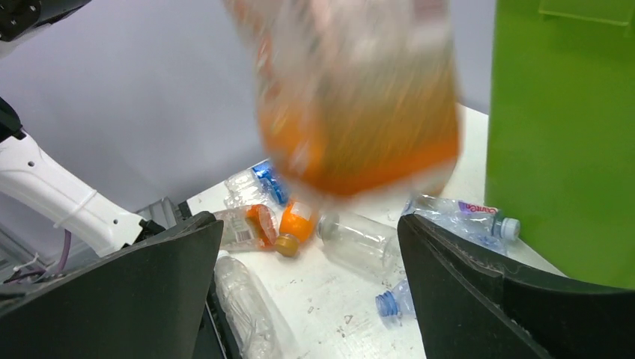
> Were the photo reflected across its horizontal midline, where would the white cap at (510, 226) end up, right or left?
right
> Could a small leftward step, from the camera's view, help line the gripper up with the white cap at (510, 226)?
no
